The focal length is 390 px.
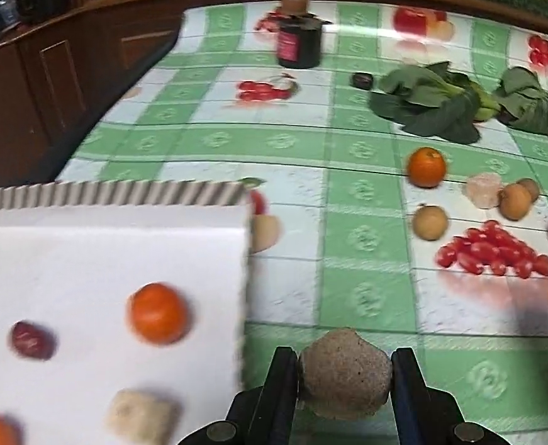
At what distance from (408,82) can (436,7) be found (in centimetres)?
96.3

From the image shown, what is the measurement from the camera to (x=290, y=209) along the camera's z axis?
27.5 centimetres

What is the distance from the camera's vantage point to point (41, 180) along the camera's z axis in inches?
12.22

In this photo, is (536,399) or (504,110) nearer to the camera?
(536,399)

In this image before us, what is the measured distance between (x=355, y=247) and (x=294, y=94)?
0.738 ft

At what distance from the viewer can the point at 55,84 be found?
1.204 meters

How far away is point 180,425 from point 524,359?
0.641ft

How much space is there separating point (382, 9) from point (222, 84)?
26.1 centimetres

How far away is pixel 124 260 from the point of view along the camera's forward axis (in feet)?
0.788

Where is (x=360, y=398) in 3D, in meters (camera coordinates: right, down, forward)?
(0.024, 0.050, 0.100)

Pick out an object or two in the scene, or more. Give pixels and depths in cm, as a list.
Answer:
- dark red date [31,340]: 18.2 cm
- white tray [83,260]: 24.0 cm
- pale chunk [144,418]: 14.7 cm

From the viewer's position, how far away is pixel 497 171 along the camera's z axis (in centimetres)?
30.5

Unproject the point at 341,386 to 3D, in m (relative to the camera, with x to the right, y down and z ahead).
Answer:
(0.018, 0.046, 0.101)

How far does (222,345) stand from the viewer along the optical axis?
19.9 centimetres

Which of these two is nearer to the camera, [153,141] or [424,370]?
[424,370]

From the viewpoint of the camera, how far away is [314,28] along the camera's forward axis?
0.426m

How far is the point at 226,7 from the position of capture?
530 mm

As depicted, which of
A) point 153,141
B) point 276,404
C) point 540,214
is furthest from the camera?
point 153,141
